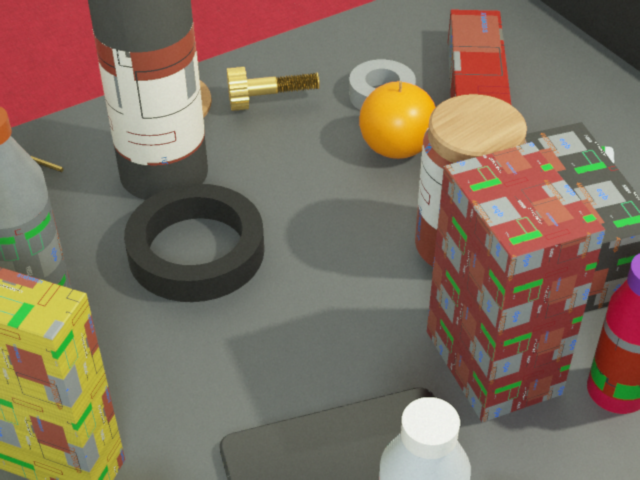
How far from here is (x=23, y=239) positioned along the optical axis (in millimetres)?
731

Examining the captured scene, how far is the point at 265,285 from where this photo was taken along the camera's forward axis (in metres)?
0.827

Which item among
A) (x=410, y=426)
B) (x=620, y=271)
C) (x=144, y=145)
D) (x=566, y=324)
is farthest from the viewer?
(x=144, y=145)

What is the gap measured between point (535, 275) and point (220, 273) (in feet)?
0.855

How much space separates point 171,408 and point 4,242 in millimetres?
162

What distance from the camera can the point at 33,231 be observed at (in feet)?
2.405

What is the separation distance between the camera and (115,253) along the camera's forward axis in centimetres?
85.2

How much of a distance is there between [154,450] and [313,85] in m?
0.396

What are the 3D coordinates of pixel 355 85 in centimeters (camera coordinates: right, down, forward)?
(3.2, -14.1, 97.6)

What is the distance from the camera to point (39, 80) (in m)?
2.035

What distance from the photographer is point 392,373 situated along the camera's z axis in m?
0.766

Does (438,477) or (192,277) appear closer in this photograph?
(438,477)

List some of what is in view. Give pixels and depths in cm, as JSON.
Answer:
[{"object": "box", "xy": [510, 278], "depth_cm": 63.3}]

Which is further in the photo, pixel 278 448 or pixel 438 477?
pixel 278 448

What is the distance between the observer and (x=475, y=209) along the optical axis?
2.130 feet

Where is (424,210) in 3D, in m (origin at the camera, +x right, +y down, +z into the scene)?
(0.079, -0.022, 0.807)

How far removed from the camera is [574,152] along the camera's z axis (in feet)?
2.698

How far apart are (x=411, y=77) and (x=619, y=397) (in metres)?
0.382
